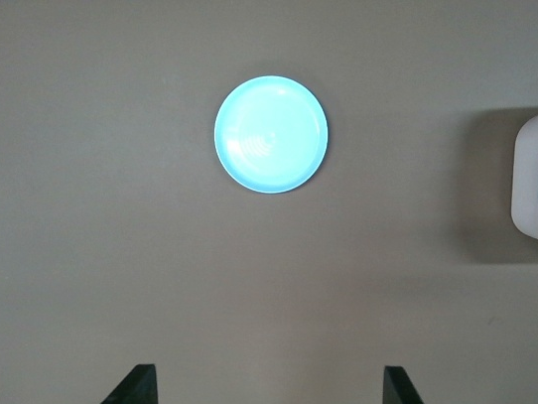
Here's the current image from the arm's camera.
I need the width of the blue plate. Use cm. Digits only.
18.4
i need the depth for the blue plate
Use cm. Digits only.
63.2
